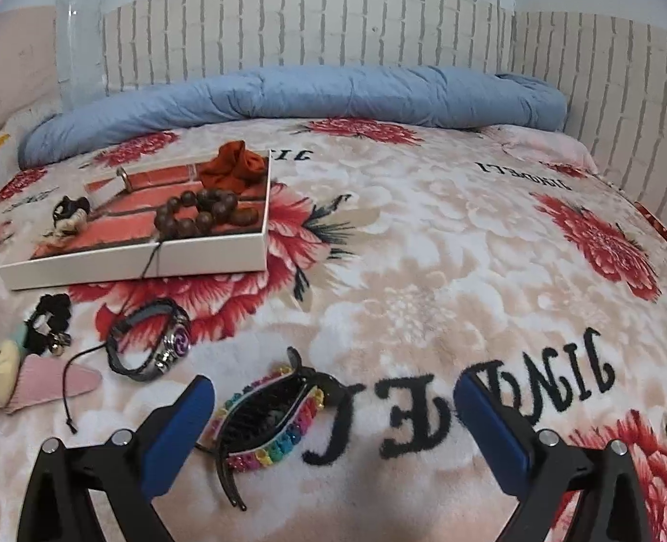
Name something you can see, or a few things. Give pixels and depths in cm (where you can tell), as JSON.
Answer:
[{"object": "brown bead bracelet", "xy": [198, 214]}, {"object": "floral blanket", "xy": [429, 285], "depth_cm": 22.7}, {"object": "shallow white box tray", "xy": [209, 254], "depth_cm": 21.3}, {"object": "pink felt clip", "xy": [50, 380]}, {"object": "black cord bracelet", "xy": [151, 342]}, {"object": "orange scrunchie", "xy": [234, 166], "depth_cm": 31.7}]

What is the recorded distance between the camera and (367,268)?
24.4cm

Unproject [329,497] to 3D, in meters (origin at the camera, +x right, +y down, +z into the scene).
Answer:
(-0.002, 0.104, 0.107)

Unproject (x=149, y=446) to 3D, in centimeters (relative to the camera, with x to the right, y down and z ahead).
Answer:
(-5.2, 4.9, 6.1)

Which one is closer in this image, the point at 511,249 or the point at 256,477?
the point at 256,477

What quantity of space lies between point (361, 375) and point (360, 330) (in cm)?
3.6

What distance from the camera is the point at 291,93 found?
687 millimetres

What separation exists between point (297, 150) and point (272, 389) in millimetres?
443

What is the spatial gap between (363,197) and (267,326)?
21.3cm

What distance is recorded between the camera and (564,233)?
323 millimetres

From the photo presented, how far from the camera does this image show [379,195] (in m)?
0.35

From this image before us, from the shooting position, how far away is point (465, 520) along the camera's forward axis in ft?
0.30

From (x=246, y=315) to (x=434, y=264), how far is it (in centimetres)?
16.0

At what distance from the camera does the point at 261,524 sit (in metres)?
0.09

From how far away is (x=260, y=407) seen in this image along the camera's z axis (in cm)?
12.5

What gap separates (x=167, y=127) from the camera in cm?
67.9

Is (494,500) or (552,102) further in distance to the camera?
(552,102)

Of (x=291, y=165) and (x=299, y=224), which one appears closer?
(x=299, y=224)
